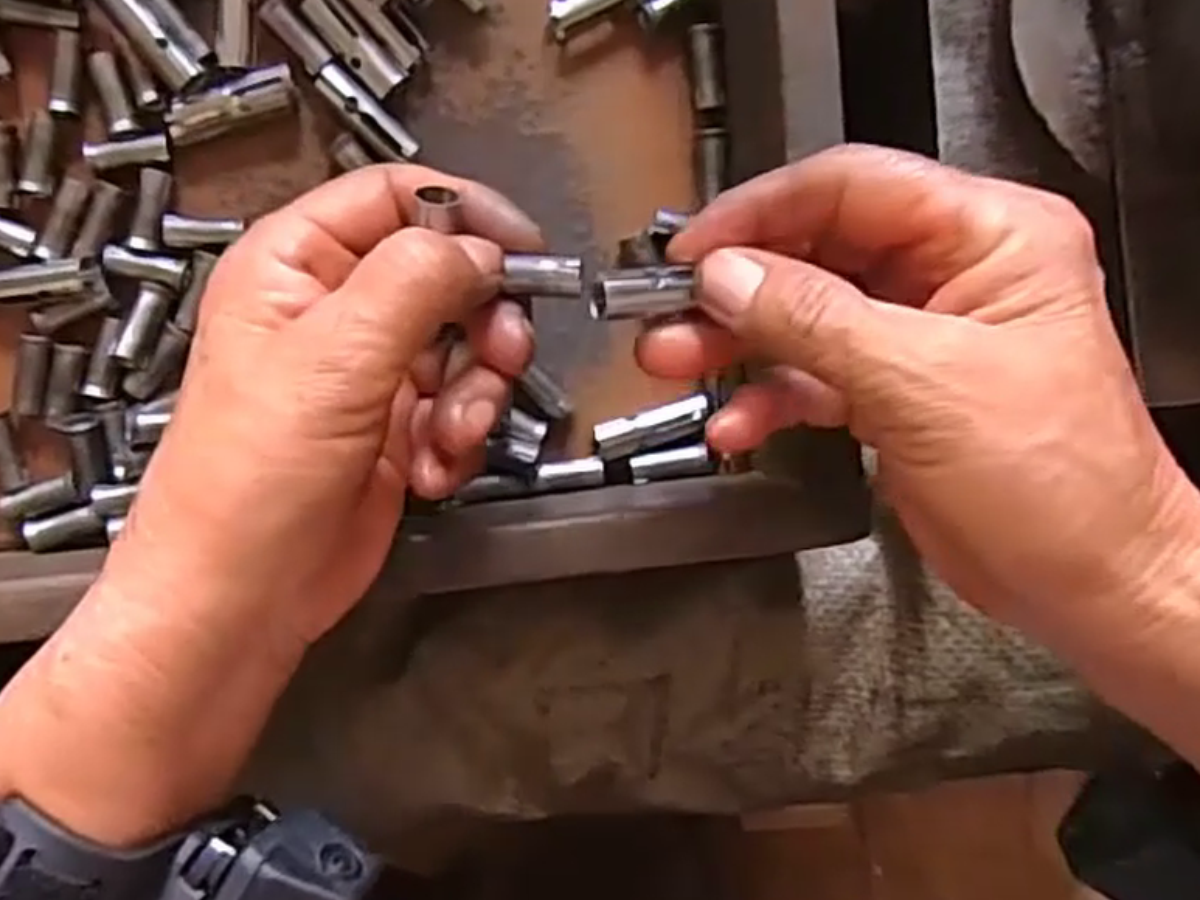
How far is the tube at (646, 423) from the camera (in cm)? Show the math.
Edges: (594, 447), (713, 410)
Physical size ≈ 4.0 cm
Size in pixels = √((713 − 594)² + (447 − 410)²) = 125 px
Focal length ≈ 1050 px
Distance = focal length × physical size ÷ size in pixels = 1050 × 4.0 ÷ 125 = 33.6 cm
